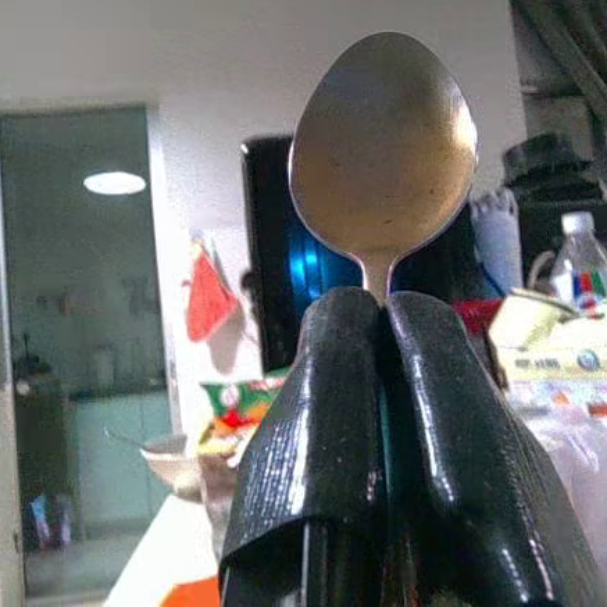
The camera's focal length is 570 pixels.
> Any idea how wide the spoon is? (Unit: centimetres) No need to be exact. Just the number.
5
